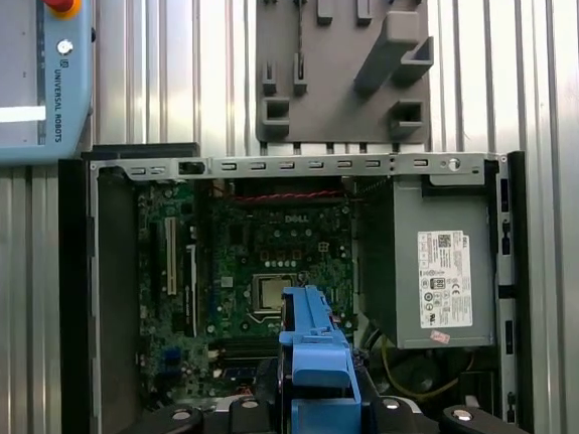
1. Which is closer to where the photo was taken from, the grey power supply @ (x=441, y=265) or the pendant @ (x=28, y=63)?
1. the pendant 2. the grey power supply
2
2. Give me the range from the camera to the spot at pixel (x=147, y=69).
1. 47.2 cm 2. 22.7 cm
1
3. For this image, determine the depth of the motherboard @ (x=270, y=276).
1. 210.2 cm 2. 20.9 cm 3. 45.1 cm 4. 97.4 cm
3
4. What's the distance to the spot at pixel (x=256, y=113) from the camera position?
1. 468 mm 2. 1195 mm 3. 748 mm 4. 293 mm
1
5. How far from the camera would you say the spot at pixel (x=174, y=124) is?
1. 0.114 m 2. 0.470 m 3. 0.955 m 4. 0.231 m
2
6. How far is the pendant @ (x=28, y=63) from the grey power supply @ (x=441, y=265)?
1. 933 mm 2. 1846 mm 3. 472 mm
3
